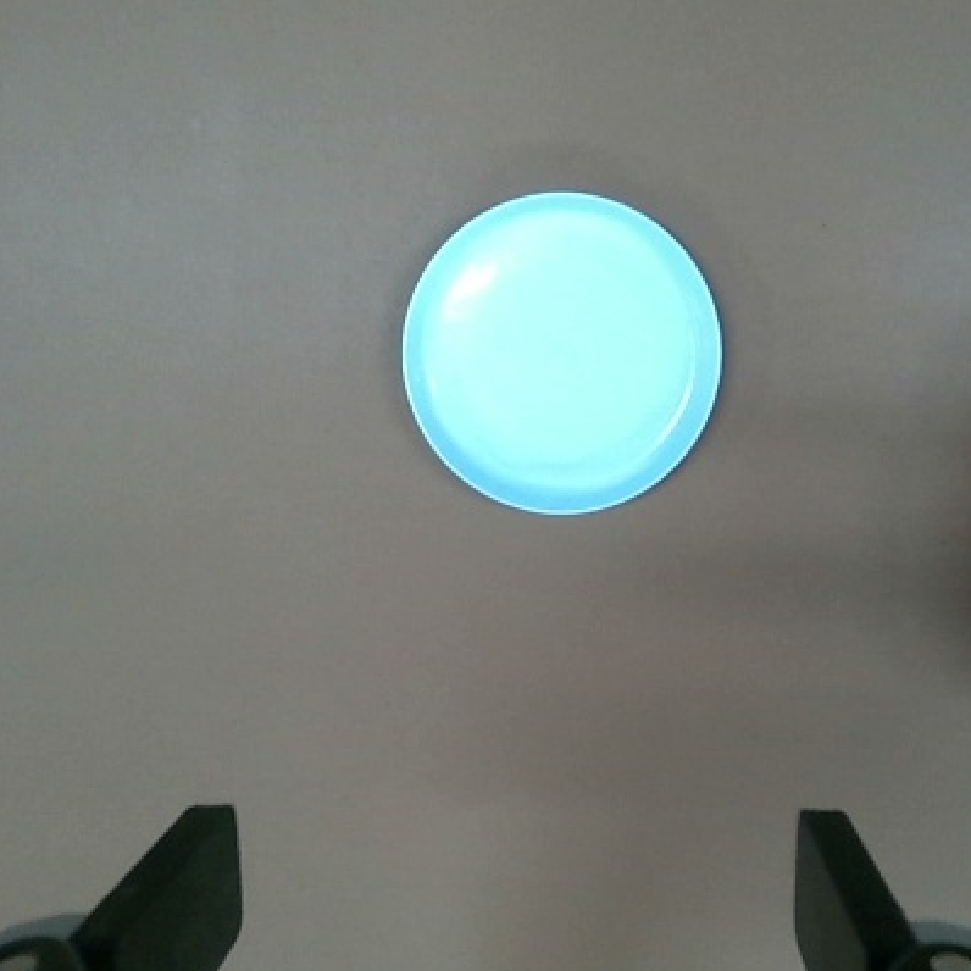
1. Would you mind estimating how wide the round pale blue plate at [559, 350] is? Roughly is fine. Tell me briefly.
The round pale blue plate at [559, 350] measures 19 cm across.
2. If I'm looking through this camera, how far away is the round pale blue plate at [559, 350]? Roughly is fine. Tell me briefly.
The round pale blue plate at [559, 350] has a depth from the camera of 56 cm.
